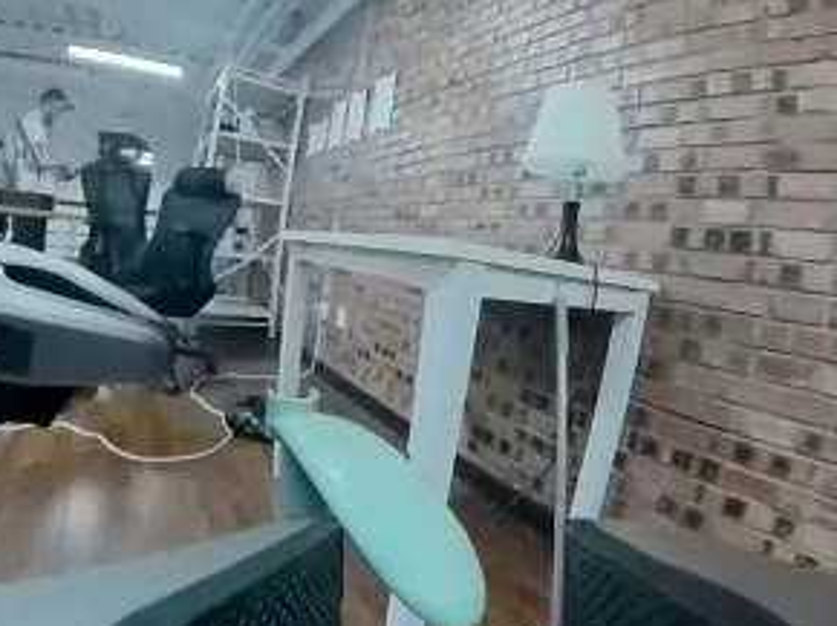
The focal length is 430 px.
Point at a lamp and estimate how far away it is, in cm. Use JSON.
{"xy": [575, 142], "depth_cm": 77.6}
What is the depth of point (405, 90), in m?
1.859
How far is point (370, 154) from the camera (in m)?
2.080
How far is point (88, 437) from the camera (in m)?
1.193
